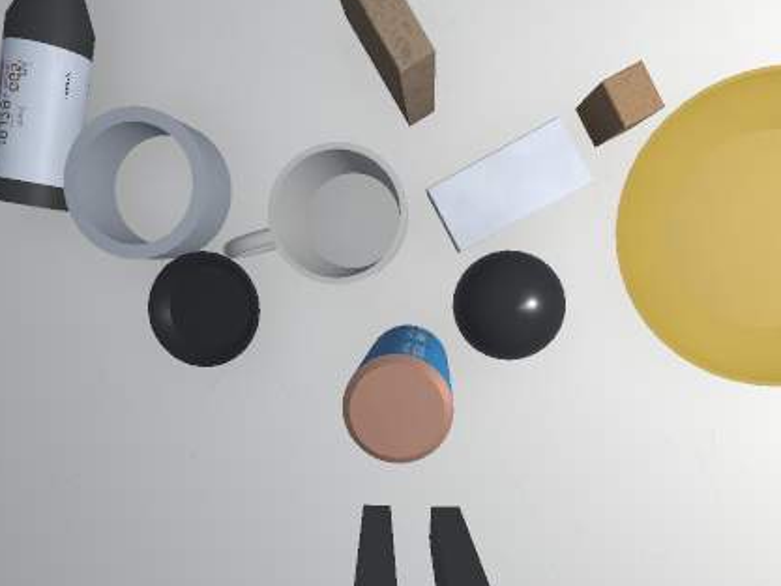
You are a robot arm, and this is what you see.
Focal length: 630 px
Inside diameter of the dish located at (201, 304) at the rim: 76 millimetres
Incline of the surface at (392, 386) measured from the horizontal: 0°
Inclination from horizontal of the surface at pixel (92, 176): 90°
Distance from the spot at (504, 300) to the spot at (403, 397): 96 millimetres
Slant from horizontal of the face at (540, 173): 0°
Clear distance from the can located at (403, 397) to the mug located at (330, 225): 37 millimetres
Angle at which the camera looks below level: 85°
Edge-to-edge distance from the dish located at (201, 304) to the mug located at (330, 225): 14 millimetres
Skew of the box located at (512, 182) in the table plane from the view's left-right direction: 28°
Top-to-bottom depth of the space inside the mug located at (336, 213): 73 millimetres
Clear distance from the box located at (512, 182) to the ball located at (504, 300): 8 millimetres
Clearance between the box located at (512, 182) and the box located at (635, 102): 19 millimetres
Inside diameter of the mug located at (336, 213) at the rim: 71 millimetres
